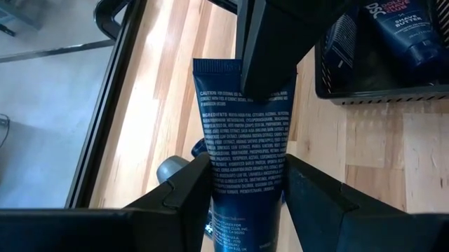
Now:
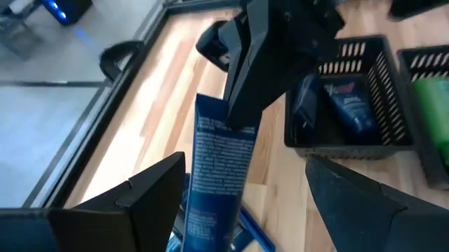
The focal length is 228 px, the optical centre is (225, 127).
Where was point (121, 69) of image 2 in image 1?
[120, 24]
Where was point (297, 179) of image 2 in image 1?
[333, 131]
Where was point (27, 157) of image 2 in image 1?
[67, 124]
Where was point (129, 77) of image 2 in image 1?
[131, 32]
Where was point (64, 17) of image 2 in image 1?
out of view
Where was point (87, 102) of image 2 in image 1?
[105, 63]
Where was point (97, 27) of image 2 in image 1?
out of view
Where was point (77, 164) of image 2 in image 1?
[97, 135]
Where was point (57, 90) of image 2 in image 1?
[76, 55]
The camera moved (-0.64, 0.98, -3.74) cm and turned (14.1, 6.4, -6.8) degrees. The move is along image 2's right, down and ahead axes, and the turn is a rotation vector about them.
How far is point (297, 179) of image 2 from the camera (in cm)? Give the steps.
Match in image 1: (333, 131)
Lens distortion: small
Without the rotation = (333, 131) rotated by (-14.1, -6.4, 6.8) degrees = (302, 198)
Disparity in y = 198 - 179 = 19 px
Pixels from centre = 198 - 127 = 71 px
Depth = (focal length · move down - pixels from centre · move ahead) / disparity = (228 · 0.98 - 71 · (-3.74)) / 19 = (223.44 - (-265.54)) / 19 = 488.98 / 19 = 25.7 cm
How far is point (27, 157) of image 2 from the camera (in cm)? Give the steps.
Match in image 1: (67, 124)
Lens distortion: small
Without the rotation = (67, 124) rotated by (-14.1, -6.4, 6.8) degrees = (21, 161)
Disparity in x = 21 - 27 = -6 px, too small to triangulate
Depth ≈ 172.1 cm
